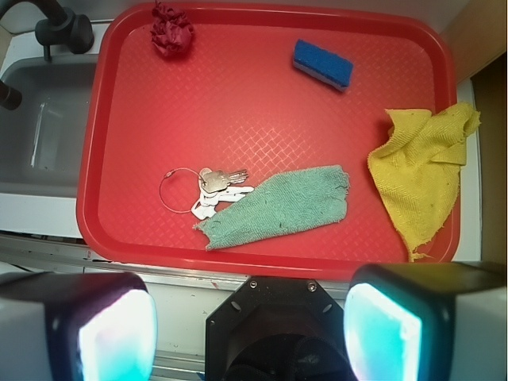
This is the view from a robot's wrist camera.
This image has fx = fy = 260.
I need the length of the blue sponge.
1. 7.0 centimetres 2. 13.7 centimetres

1

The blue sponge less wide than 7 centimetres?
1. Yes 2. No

1

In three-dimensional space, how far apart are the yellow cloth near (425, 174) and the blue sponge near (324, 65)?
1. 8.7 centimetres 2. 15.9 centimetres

2

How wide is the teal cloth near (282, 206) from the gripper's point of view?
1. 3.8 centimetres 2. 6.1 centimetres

2

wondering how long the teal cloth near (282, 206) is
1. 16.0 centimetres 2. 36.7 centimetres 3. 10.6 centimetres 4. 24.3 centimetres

1

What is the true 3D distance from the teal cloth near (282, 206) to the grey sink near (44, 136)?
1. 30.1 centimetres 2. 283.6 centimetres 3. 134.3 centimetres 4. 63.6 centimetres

1

